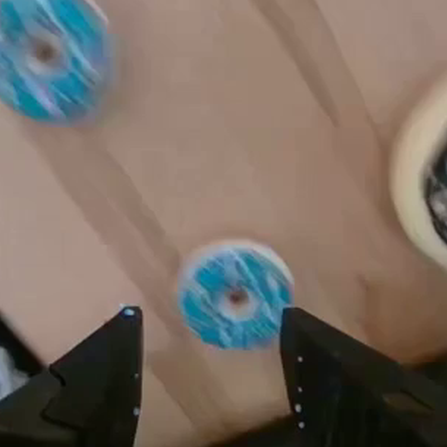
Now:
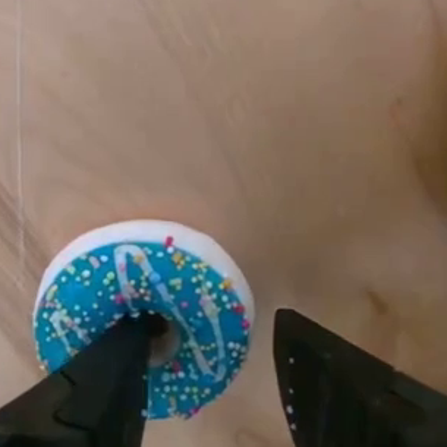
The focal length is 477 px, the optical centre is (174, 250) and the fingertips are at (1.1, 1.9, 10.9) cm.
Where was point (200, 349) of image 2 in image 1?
[269, 307]
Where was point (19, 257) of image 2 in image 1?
[160, 256]
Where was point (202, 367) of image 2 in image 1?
[271, 317]
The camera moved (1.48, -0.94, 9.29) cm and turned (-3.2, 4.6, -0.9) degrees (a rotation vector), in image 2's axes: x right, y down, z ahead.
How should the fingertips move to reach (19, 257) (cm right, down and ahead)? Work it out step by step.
Match in image 1: (160, 256)
Lens distortion: small
With the camera's turn undone = (160, 256) rotated by (3.2, -4.6, 0.9) degrees = (122, 229)
Parallax in x = 122 - 19 = 103 px
Pixels from centre = 122 - 174 = -52 px
Depth = (focal length · move right - pixels from centre · move ahead) / parallax = (477 · 1.48 - (-52) · 9.29) / 103 = (705.96 - (-483.08)) / 103 = 1189.04 / 103 = 11.5 cm
Right of the camera = (x - centre x) · depth / focal length = (19 - 174) · 11.5 / 477 = -3.7 cm
Down from the camera = (y - centre y) · depth / focal length = (257 - 250) · 11.5 / 477 = 0.2 cm
Offset = (right, down, depth) - fingertips = (-3.7, 0.2, 11.5) - (1.1, 1.9, 10.9) = (-4.8, -1.7, 0.6) cm
Would closing now pinch that exact spot? maybe
